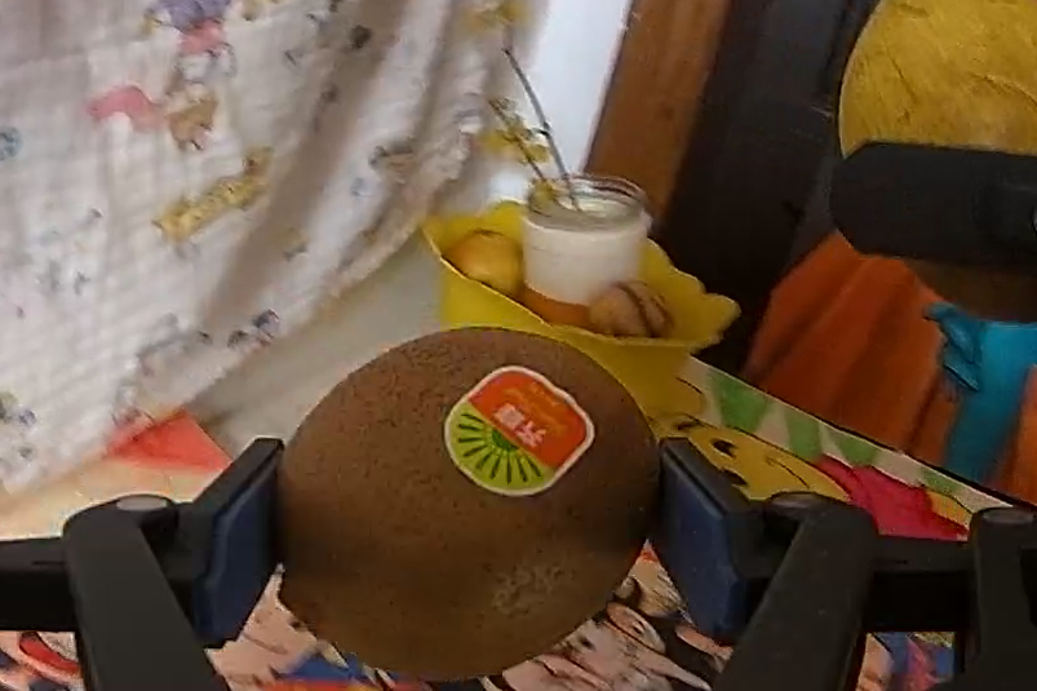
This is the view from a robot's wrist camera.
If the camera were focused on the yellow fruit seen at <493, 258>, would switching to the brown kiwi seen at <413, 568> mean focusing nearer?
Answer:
yes
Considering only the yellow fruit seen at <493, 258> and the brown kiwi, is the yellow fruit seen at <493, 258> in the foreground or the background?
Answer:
the background
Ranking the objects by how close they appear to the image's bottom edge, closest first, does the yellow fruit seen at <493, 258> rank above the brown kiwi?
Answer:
no
